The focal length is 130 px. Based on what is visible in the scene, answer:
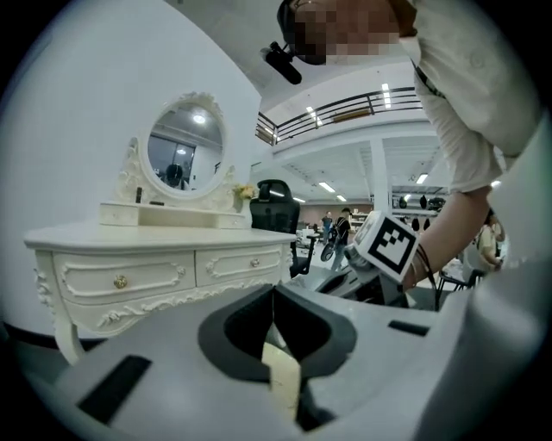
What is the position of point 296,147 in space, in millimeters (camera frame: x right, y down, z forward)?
(483, -1752, 2864)

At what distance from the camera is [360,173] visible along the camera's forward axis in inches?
142.02

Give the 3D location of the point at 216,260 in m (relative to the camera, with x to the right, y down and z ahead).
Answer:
(-0.188, 0.126, 0.377)

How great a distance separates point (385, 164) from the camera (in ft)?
5.49

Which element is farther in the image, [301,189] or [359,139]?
[301,189]

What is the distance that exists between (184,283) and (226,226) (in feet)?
1.37

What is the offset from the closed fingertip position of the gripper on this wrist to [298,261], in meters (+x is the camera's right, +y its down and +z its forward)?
(0.206, 0.335, 1.073)

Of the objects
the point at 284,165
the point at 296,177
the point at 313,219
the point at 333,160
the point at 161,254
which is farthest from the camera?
the point at 313,219

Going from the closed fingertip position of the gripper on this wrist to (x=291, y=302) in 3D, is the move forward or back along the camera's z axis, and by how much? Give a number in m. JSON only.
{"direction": "back", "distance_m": 0.031}

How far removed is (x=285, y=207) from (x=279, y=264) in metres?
0.47

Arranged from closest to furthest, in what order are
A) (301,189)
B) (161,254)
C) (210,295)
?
(161,254)
(210,295)
(301,189)

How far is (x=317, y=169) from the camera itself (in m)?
3.93

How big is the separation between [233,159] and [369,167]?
3.92 metres

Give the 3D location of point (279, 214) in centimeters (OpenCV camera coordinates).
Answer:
(2.1, -4.1, 95.5)

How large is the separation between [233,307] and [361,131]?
295.8 cm

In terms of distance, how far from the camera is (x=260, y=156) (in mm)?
3143

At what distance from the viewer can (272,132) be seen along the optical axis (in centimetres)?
339.6

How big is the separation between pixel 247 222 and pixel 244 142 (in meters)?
0.61

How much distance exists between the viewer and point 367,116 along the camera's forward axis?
5.632ft

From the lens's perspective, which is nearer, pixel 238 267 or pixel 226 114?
pixel 238 267

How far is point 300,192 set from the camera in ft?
16.88

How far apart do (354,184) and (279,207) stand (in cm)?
464.0

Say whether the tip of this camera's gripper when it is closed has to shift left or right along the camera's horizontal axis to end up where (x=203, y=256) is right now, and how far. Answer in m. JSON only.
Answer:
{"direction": "left", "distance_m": 0.223}

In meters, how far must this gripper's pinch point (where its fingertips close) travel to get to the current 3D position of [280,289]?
0.02

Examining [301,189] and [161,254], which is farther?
[301,189]

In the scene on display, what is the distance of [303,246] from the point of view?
509.0cm

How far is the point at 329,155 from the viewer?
2.69 meters
